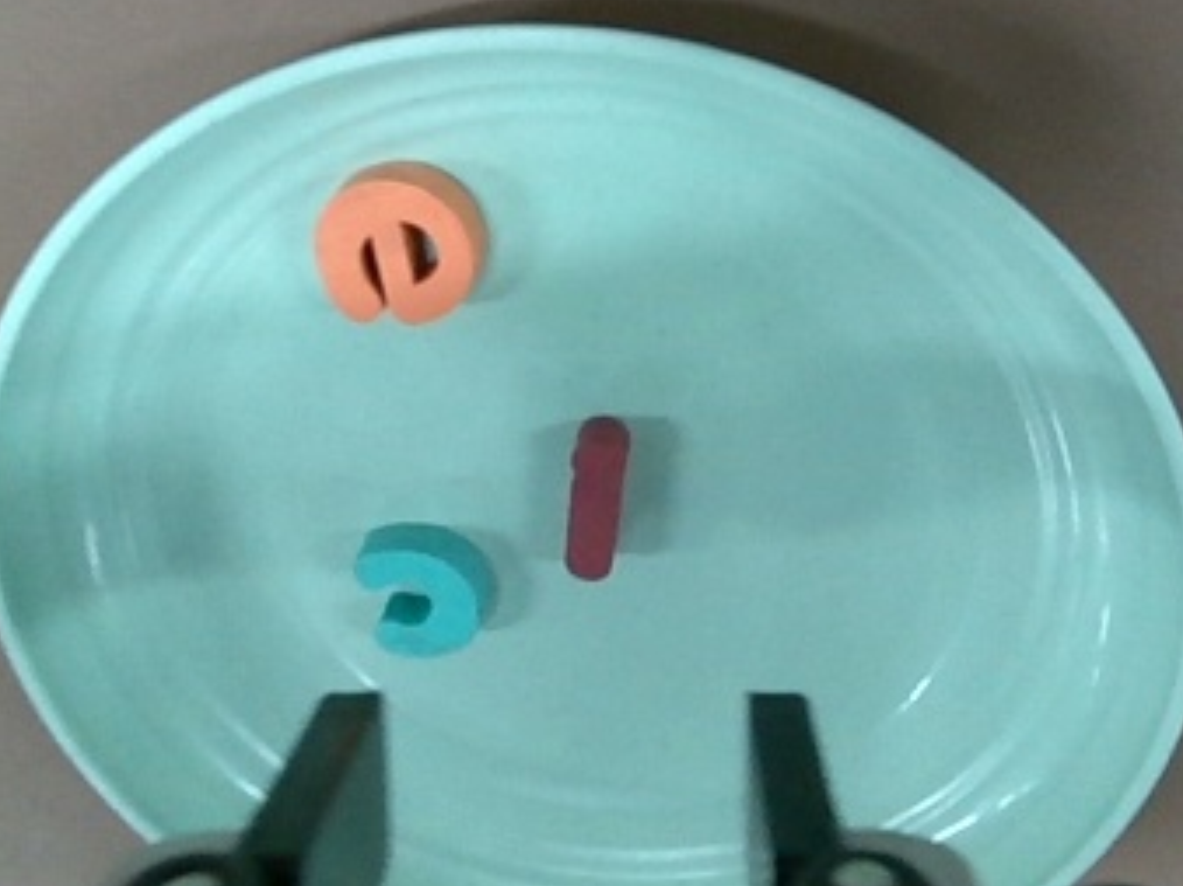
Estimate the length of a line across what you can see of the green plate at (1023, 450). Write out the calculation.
Physical size ~ 19.2 cm
Opposite edges: (71, 212), (1117, 836)
Apparent size = sqrt((1117 - 71)**2 + (836 - 212)**2) = 1218 px
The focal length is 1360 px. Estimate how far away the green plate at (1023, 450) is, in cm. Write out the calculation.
Depth = focal length * physical size / apparent size = 1360 * 19.2 / 1218 = 21.4 cm
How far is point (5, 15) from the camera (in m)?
0.21
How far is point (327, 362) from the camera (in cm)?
22.3
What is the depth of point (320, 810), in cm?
13.2
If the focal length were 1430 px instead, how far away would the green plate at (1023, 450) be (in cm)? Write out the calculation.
Depth = focal length * physical size / apparent size = 1430 * 19.2 / 1218 = 22.5 cm
